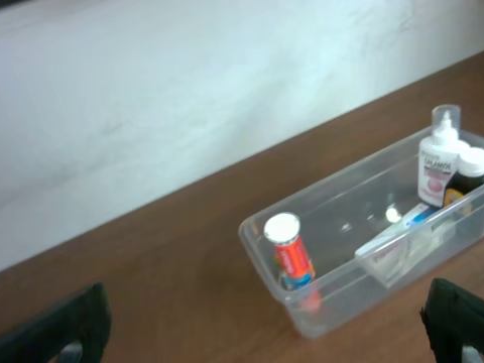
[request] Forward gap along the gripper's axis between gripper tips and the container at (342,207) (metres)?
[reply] Something like 0.314 metres.
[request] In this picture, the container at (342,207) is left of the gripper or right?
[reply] For the container at (342,207), it's right.
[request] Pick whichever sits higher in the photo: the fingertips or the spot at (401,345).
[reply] The fingertips are higher in the photo.
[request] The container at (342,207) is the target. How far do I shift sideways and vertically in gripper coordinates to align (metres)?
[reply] The in-plane displacement from the gripper axis to the container at (342,207) amounts to 0.098 metres to the right and 0.153 metres down.
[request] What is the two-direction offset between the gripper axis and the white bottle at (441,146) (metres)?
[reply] It's 0.215 metres to the right and 0.068 metres down.
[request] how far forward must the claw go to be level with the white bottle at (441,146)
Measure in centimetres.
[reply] Approximately 31.7 centimetres.
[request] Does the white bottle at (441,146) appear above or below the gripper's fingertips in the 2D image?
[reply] In the 2D image, the white bottle at (441,146) is above the gripper's fingertips.
